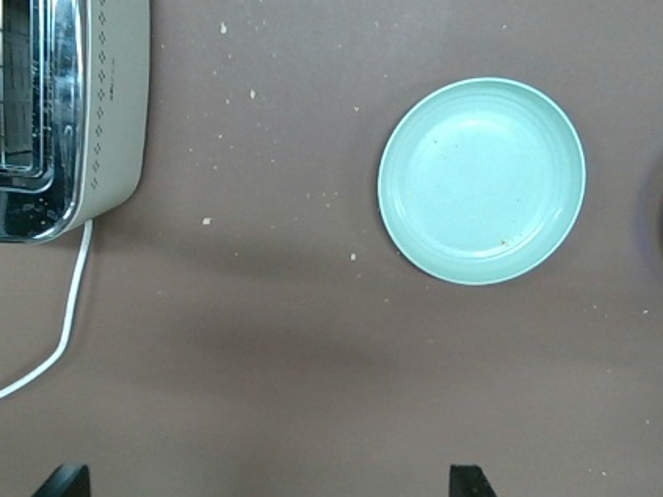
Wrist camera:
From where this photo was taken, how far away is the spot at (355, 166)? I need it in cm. 59.6 cm
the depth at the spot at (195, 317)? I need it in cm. 62.6 cm
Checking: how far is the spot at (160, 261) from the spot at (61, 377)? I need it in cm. 17.2 cm
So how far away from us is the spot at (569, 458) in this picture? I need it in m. 0.675 m
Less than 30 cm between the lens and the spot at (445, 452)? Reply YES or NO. NO
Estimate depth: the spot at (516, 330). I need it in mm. 639 mm
